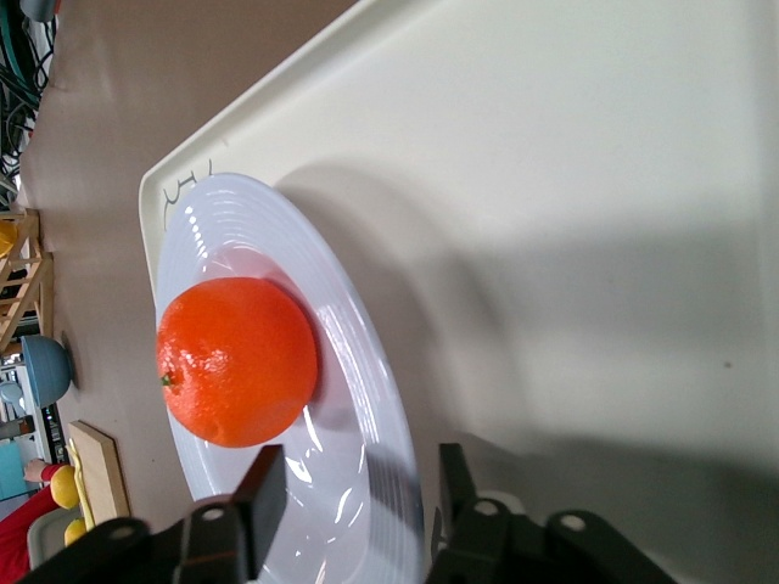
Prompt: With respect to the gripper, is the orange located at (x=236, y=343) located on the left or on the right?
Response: left

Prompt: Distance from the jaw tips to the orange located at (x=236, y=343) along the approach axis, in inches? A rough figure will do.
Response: 1 inch

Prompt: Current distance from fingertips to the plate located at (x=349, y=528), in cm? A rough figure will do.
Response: 7 centimeters

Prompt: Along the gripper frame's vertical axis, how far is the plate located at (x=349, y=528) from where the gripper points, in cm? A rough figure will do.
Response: down: 5 centimeters

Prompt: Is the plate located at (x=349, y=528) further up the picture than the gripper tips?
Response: no

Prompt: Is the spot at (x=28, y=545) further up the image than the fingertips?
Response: no

